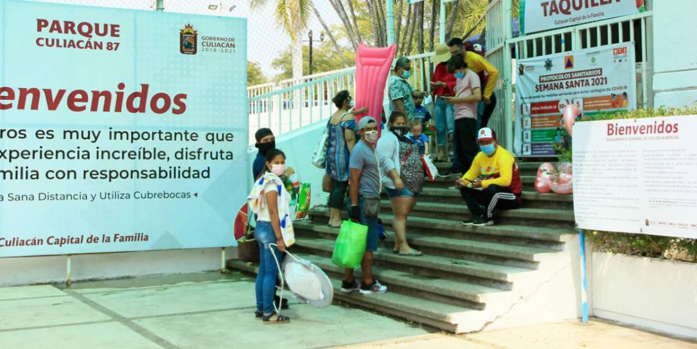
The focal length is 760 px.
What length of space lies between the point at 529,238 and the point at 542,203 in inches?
32.8

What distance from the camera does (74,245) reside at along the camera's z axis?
29.9 feet

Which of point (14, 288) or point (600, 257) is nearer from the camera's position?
point (600, 257)

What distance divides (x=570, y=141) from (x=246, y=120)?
413cm

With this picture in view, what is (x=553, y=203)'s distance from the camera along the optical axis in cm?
792

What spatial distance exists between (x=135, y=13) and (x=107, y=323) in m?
4.20

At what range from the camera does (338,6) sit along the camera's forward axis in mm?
27922

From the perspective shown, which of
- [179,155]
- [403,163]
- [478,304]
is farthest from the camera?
[179,155]

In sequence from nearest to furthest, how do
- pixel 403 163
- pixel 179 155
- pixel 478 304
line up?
pixel 478 304 < pixel 403 163 < pixel 179 155

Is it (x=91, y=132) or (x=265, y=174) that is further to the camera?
(x=91, y=132)

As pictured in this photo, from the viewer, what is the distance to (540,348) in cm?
594

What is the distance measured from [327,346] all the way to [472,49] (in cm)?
588

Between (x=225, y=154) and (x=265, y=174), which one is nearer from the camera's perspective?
(x=265, y=174)

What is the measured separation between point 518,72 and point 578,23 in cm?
97

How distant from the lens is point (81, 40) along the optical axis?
9.11 metres

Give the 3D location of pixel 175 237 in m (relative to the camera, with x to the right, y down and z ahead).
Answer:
(-2.18, 0.80, 9.61)

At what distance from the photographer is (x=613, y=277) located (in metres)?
6.92

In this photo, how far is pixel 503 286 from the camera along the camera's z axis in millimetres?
6762

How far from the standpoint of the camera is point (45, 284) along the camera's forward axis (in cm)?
919

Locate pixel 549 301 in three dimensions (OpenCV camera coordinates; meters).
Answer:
(1.82, 1.15, 6.90)

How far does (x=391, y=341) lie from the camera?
621cm

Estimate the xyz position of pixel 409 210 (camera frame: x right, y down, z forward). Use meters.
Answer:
(0.64, 0.37, 7.98)

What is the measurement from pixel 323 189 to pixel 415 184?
2.10 metres
